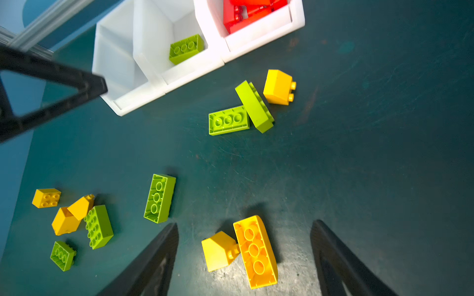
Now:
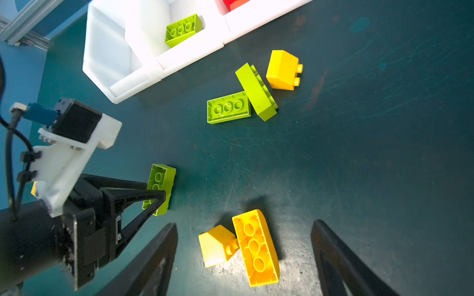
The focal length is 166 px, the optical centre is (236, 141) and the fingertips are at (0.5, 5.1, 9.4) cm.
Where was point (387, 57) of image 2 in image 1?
[369, 77]
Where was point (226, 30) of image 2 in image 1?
[227, 50]
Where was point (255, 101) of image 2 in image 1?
[253, 115]
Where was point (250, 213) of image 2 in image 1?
[250, 219]
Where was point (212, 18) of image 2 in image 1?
[213, 40]
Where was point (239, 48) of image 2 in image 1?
[238, 66]
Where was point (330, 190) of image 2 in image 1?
[323, 196]
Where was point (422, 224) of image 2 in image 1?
[404, 226]
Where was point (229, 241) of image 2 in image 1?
[231, 246]
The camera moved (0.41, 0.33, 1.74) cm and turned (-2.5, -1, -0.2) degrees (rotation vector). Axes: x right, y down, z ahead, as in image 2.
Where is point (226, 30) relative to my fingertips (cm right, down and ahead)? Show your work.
In image 1: (227, 50)
Lens distortion: small
Without the rotation = (227, 50) rotated by (2.5, 1, 0.2) degrees = (230, 40)
Disparity in y = 40 − 30 = 10 px
Pixels from centre = 40 − 141 = -101 px
Depth = (focal length × move down − pixels from centre × move ahead) / disparity = (166 × 0.33 − (-101) × 1.74) / 10 = (54.78 − (-175.74)) / 10 = 230.52 / 10 = 23.1 cm
Right of the camera ≈ -1.3 cm
Down from the camera ≈ -14.4 cm
From the fingertips = (right, down, depth) − fingertips = (-1.3, -14.4, 23.1) − (0.5, 5.1, 9.4) = (-1.8, -19.5, 13.7) cm
Between the fingers? no
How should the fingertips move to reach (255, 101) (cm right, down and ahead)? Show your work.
In image 1: (253, 115)
Lens distortion: small
Without the rotation = (253, 115) rotated by (2.5, 1, 0.2) degrees = (256, 108)
Disparity in y = 108 − 101 = 7 px, too small to triangulate
Depth ≈ 19.7 cm
Right of the camera ≈ 2.3 cm
Down from the camera ≈ -4.5 cm
From the fingertips = (right, down, depth) − fingertips = (2.3, -4.5, 19.7) − (0.5, 5.1, 9.4) = (1.8, -9.6, 10.3) cm
Between the fingers? no
